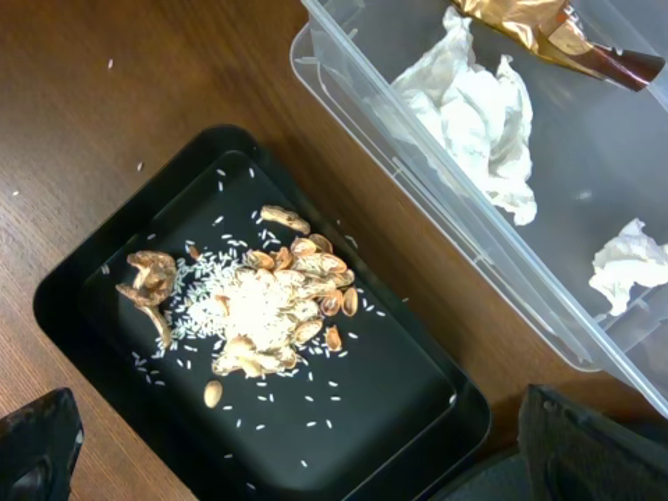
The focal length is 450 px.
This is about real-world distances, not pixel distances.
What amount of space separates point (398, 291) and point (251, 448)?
0.160m

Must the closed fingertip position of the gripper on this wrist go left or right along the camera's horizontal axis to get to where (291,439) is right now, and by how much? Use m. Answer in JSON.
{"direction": "left", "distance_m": 0.024}

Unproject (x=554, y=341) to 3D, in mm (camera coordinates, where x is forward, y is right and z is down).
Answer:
(341, 161, 67)

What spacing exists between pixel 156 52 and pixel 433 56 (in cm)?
19.3

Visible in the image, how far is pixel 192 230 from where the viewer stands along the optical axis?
1.056 ft

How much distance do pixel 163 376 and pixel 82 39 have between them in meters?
0.252

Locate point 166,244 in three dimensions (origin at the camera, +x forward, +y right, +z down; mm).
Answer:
(321, -122, -5)

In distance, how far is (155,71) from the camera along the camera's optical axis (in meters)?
0.316

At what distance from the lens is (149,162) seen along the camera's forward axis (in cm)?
31.8

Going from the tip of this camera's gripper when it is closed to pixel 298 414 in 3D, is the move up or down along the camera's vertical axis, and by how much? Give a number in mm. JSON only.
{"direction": "down", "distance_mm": 87}

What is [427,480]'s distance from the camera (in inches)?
12.06

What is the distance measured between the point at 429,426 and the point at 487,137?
0.209 metres

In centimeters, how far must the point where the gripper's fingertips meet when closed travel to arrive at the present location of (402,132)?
20.7

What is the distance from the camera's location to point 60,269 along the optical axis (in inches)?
11.40

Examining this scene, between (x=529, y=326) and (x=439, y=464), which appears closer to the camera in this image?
(x=439, y=464)

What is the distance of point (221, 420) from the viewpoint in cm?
32.9

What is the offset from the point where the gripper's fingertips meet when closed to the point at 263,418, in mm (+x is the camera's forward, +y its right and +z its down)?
(235, -45, 90)

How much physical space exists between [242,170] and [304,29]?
0.352 feet

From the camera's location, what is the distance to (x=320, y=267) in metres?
0.317

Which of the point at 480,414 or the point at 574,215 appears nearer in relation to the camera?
the point at 480,414

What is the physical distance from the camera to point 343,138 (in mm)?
326

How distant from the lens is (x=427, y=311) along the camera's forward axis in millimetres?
335

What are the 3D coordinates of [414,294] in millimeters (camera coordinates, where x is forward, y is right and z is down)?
(334, 57, 32)

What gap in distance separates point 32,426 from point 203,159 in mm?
254
